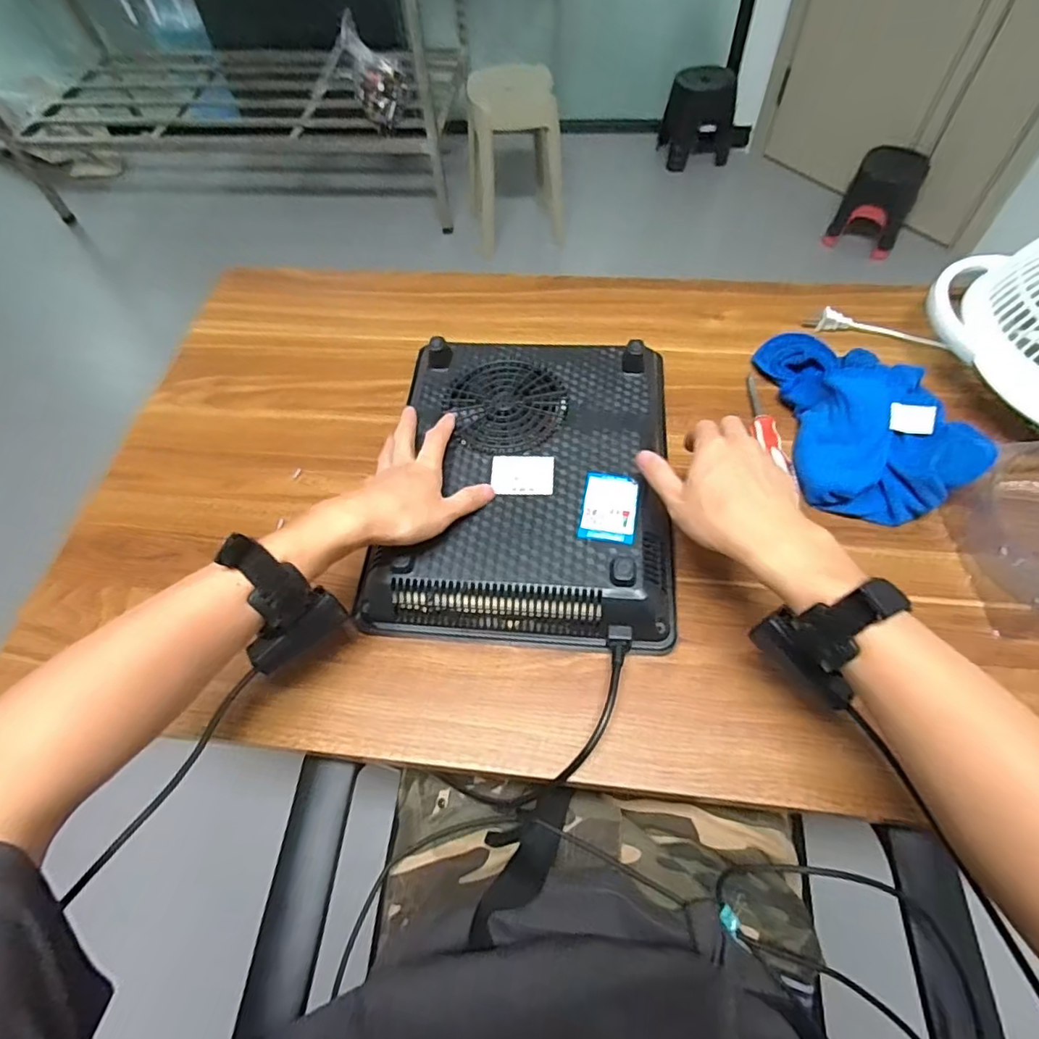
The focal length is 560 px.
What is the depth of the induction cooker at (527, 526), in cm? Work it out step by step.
Edges: (359, 577), (675, 575)
Physical size ≈ 29.9 cm
Size in pixels = √((675 - 359)² + (577 - 575)²) = 316 px
Depth = focal length × physical size / size in pixels = 560 × 29.9 / 316 = 53.0 cm
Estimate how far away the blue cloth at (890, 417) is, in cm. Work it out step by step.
Edges: (752, 355), (996, 460)
Physical size ≈ 25.9 cm
Size in pixels = √((996 - 752)² + (460 - 355)²) = 266 px
Depth = focal length × physical size / size in pixels = 560 × 25.9 / 266 = 54.5 cm
